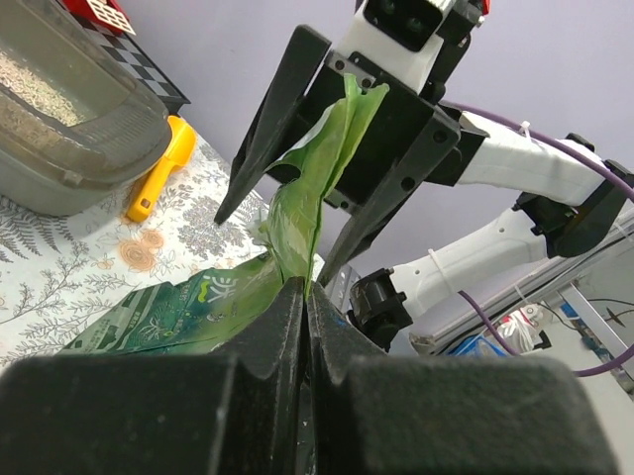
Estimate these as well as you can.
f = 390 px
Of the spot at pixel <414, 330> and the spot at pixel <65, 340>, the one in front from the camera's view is the spot at pixel <65, 340>.
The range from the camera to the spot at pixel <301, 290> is 129 mm.
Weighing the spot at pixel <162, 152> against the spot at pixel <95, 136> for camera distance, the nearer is the spot at pixel <95, 136>.
